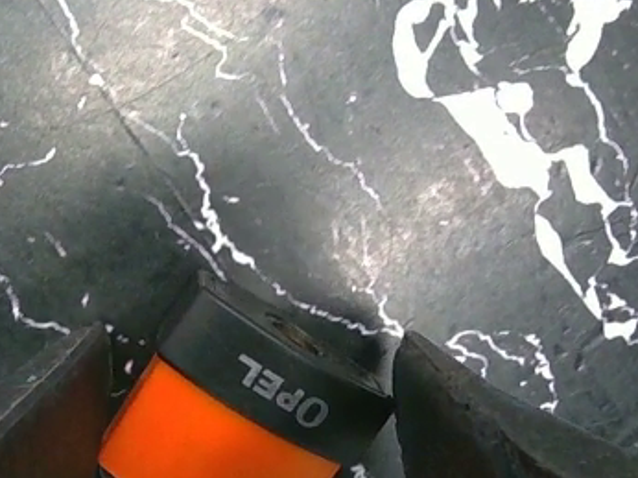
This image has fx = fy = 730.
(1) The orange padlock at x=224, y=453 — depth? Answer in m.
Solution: around 0.129m
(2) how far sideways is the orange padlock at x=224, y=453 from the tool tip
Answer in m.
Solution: left: 0.004m
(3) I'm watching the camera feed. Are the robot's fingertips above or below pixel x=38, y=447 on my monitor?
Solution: above
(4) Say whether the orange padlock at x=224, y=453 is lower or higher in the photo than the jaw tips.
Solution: lower
